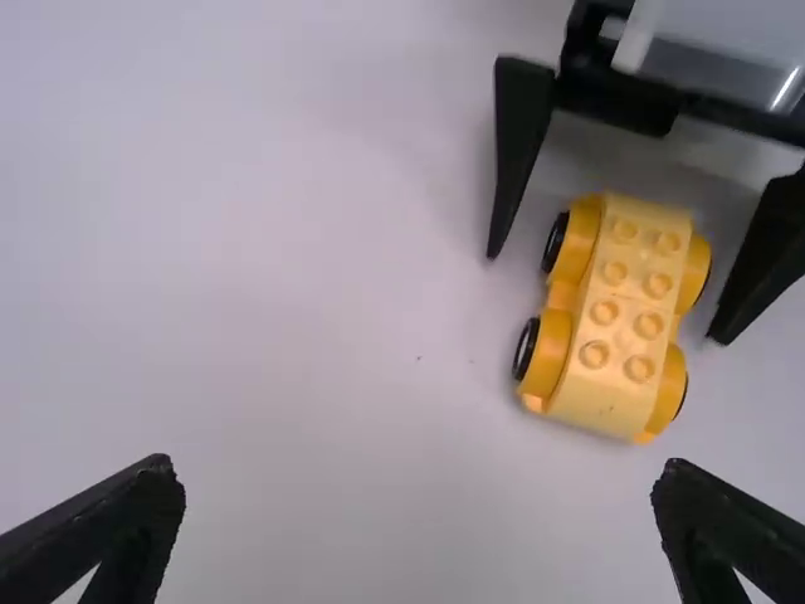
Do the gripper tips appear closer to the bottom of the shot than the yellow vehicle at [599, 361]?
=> yes
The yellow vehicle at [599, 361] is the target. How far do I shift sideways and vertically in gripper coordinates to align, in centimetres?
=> 7 cm to the right, then 2 cm down
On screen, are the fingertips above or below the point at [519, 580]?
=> above
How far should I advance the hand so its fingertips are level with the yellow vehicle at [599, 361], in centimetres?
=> 8 cm
